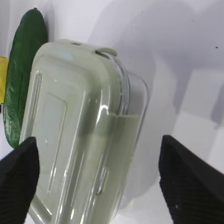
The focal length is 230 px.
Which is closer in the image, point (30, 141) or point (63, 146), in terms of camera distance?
point (30, 141)

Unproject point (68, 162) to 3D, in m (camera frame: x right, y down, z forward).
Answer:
(-0.028, 0.033, 0.151)

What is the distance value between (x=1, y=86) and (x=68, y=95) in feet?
0.666

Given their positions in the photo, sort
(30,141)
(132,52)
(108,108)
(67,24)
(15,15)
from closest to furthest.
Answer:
(30,141)
(108,108)
(132,52)
(67,24)
(15,15)

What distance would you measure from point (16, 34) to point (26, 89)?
0.222 feet

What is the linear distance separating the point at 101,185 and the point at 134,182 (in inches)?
2.11

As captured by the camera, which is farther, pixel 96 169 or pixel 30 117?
pixel 30 117

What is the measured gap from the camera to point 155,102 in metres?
0.175

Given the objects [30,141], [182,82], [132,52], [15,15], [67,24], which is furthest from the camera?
[15,15]

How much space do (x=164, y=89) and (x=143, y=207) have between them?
0.309ft

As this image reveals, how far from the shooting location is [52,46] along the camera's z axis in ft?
0.568

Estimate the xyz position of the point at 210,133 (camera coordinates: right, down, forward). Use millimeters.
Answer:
(61, 13, 148)

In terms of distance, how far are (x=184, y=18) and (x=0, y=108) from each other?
0.345 m

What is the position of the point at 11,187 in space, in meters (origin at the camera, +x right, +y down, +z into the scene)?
(-0.038, 0.029, 0.087)

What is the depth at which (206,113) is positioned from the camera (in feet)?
0.491

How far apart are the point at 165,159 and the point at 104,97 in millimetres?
48

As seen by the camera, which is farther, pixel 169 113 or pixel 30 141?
pixel 169 113

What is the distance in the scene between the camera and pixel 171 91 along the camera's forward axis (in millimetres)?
166

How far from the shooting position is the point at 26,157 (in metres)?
0.101

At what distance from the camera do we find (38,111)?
18.0 cm

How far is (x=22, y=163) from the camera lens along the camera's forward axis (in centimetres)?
9.7

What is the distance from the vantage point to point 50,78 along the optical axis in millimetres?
166

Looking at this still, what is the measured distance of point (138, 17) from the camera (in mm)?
184
